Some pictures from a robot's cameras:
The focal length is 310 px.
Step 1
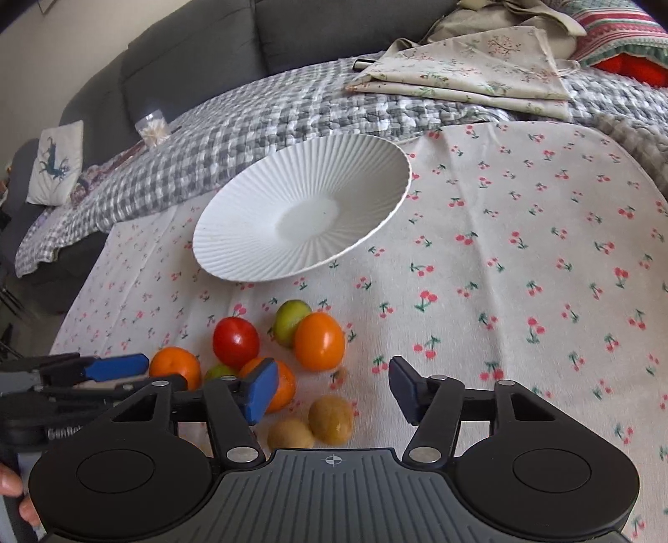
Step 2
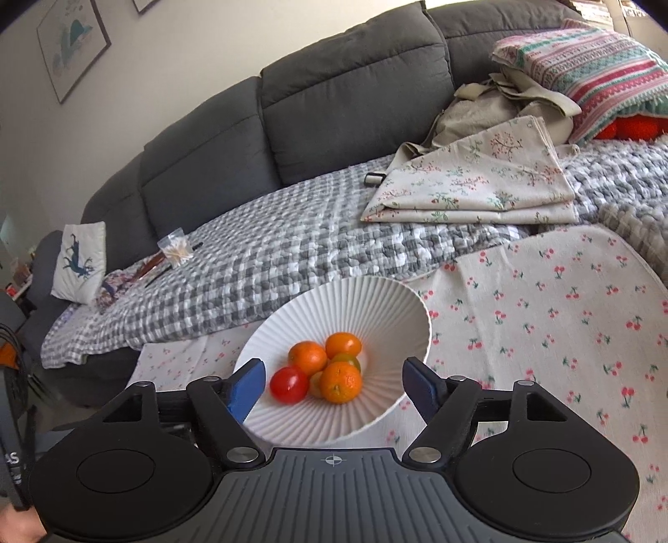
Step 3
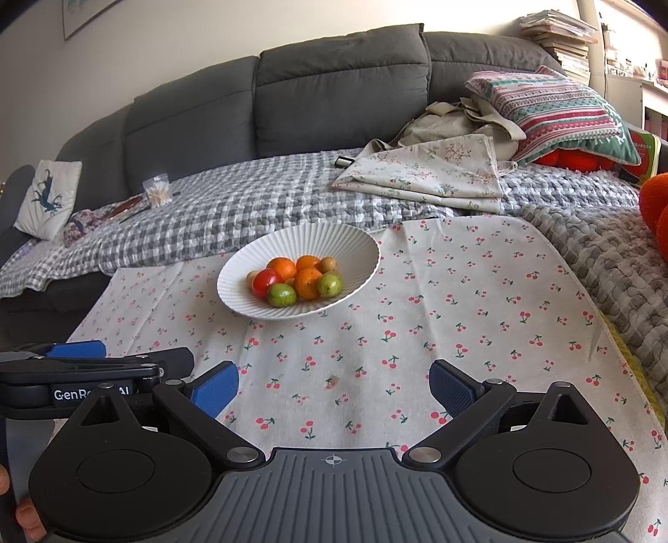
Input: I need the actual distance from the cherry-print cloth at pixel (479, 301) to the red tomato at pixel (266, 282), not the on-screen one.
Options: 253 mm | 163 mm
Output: 253 mm
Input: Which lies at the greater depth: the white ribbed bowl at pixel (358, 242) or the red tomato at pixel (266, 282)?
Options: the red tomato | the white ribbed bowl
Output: the white ribbed bowl
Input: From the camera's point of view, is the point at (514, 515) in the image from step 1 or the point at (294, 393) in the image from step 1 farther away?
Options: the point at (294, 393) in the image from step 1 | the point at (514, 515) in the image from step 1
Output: the point at (294, 393) in the image from step 1
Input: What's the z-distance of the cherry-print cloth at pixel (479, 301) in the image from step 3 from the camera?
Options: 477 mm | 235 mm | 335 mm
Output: 335 mm
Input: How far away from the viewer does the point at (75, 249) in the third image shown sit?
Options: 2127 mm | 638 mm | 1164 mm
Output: 638 mm
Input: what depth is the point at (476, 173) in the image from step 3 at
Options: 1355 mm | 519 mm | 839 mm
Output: 519 mm
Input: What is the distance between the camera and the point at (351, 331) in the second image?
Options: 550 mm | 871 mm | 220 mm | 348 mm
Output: 348 mm
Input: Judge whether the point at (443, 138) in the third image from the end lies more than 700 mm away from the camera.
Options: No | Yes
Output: No
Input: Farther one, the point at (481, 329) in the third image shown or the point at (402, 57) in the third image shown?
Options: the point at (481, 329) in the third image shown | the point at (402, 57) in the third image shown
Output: the point at (402, 57) in the third image shown
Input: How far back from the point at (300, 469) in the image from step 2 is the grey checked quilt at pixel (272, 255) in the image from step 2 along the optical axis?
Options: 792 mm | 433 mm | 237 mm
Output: 433 mm
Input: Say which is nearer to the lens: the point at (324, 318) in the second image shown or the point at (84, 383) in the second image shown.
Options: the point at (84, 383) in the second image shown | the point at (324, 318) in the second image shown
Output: the point at (324, 318) in the second image shown
